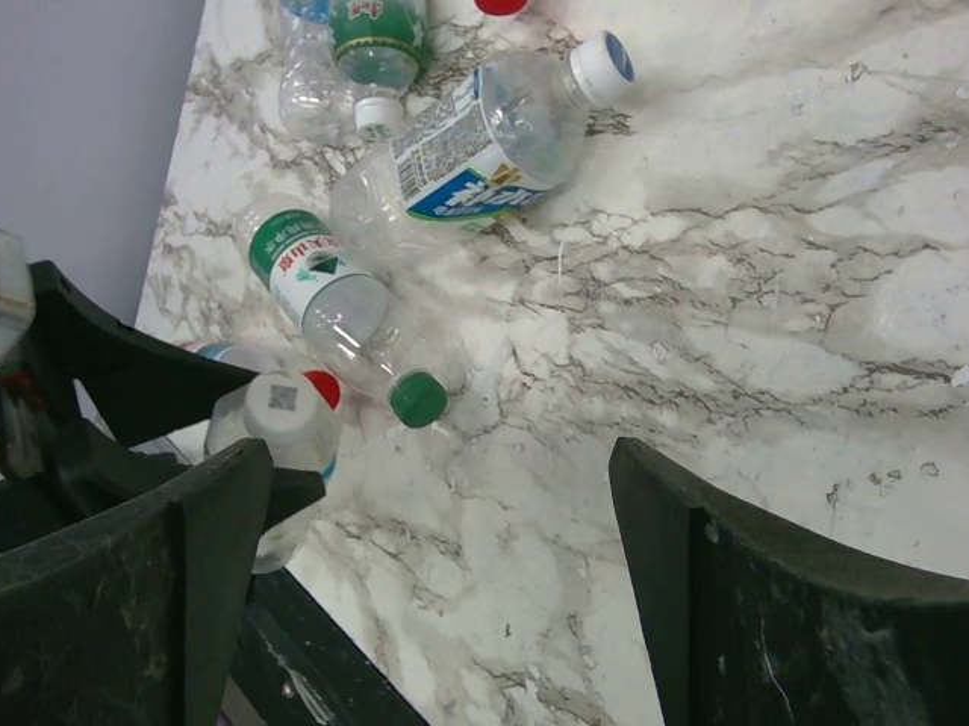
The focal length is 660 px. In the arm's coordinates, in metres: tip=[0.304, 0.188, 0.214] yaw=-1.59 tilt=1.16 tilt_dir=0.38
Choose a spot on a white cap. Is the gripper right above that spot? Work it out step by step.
White cap: at (597, 59)
Going straight down, the gripper lands at: (744, 447)
Error right in the picture ≈ -0.035 m
Error up in the picture ≈ 0.178 m
Picture right, in the arm's axes = (cos(yaw), sin(yaw)) = (cos(-1.59), sin(-1.59)) = (-0.019, -1.000)
Picture up, in the arm's axes = (-sin(yaw), cos(yaw)) = (1.000, -0.019)
Move = error right * picture right + error up * picture up = -0.035 * (-0.019, -1.000) + 0.178 * (1.000, -0.019) = (0.179, 0.032) m
Target = tip + move = (0.304, 0.188) + (0.179, 0.032) = (0.483, 0.220) m
Distance to move = sqrt(0.179^2 + 0.032^2) = 0.182 m
Lined up (within 0.02 m)? 0.182 >= 0.02, so no
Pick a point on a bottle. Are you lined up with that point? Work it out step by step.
Bottle: at (482, 155)
Going straight down, the gripper lands at: (744, 447)
Error right in the picture ≈ -0.095 m
Error up in the picture ≈ 0.146 m
Picture right, in the arm's axes = (cos(yaw), sin(yaw)) = (cos(-1.59), sin(-1.59)) = (-0.019, -1.000)
Picture up, in the arm's axes = (-sin(yaw), cos(yaw)) = (1.000, -0.019)
Move = error right * picture right + error up * picture up = -0.095 * (-0.019, -1.000) + 0.146 * (1.000, -0.019) = (0.148, 0.092) m
Target = tip + move = (0.304, 0.188) + (0.148, 0.092) = (0.452, 0.280) m
Distance to move = sqrt(0.148^2 + 0.092^2) = 0.174 m
Lined up (within 0.02 m)? 0.174 >= 0.02, so no
